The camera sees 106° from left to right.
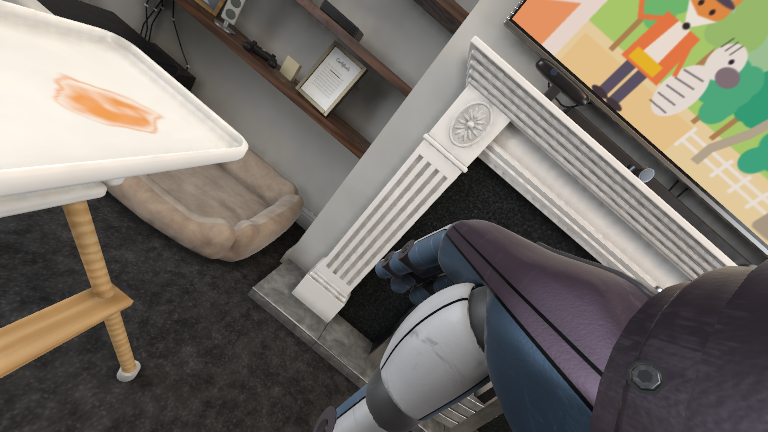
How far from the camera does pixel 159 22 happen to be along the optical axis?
1534mm

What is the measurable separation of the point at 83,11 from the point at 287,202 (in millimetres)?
1060

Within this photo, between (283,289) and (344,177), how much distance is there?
66.0cm

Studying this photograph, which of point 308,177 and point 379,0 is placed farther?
point 308,177

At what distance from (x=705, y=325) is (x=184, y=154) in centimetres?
37.7

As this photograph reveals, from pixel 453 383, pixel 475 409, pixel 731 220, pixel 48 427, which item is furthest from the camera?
pixel 475 409

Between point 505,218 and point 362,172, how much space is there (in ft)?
1.835

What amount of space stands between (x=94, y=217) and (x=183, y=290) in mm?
380

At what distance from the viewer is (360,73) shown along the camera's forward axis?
1.238 m

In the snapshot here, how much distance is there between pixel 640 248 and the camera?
0.916 meters

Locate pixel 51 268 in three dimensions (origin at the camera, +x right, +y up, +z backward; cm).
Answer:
(-90.7, -14.3, -79.3)

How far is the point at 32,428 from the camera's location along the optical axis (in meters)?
0.582

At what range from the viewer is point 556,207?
92.2cm

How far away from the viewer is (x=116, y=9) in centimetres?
135.4

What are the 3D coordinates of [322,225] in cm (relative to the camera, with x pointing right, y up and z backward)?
(-26.8, -4.1, -126.5)

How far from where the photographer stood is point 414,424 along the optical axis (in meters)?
0.082

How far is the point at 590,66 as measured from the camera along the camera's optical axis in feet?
2.779

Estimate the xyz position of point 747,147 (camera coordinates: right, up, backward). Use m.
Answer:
(1.024, 0.193, -0.819)

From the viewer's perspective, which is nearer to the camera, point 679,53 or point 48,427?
point 48,427

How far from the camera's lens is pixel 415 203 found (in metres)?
0.993

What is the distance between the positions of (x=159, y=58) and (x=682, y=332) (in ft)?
5.681

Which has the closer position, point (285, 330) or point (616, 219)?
point (616, 219)

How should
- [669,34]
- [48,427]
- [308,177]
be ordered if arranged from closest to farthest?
[48,427], [669,34], [308,177]
